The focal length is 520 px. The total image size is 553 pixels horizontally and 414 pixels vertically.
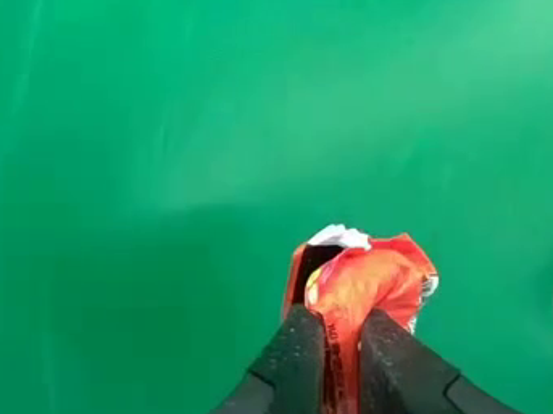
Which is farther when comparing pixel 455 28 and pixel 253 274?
pixel 455 28

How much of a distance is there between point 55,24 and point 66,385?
0.101 meters

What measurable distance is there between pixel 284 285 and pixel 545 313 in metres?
0.125

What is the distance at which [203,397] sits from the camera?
165 mm

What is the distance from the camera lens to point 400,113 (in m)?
0.187

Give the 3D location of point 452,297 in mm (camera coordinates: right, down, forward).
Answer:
(69, 35, 200)

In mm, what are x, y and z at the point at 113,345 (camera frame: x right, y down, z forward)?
(-48, 41, 154)

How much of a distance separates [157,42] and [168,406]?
0.110m

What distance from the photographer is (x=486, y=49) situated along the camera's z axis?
0.200 m

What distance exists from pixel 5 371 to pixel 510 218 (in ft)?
0.614

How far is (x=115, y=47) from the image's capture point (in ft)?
0.496

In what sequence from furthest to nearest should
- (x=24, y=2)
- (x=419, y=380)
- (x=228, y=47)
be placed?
(x=228, y=47)
(x=24, y=2)
(x=419, y=380)

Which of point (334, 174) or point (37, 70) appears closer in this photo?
point (37, 70)

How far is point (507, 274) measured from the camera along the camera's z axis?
210mm

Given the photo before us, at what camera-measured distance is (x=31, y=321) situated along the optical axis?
0.478 ft

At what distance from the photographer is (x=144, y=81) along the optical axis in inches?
6.08

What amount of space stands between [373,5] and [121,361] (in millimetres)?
142

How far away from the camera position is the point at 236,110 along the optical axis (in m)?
0.165

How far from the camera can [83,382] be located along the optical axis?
0.497 ft

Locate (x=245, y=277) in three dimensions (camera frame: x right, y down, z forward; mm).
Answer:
(-10, 23, 168)

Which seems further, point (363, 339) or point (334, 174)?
point (334, 174)

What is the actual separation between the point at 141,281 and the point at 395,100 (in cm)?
10.6

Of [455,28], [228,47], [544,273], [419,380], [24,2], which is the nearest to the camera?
[419,380]
